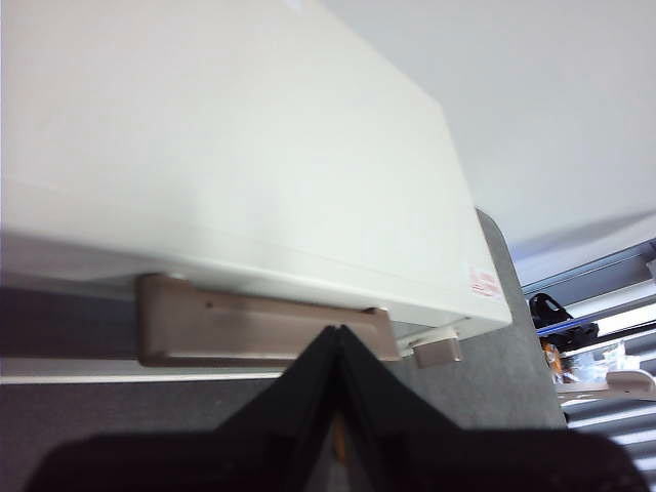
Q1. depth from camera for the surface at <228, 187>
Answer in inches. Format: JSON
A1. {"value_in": 7.0}

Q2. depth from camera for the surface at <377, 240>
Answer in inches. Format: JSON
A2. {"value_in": 9.7}

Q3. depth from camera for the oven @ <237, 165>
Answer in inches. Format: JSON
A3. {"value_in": 7.4}

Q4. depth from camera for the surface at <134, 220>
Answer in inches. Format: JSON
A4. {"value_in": 5.6}

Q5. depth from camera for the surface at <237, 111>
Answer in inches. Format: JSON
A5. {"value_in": 8.0}

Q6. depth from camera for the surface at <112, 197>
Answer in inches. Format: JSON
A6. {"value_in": 5.5}

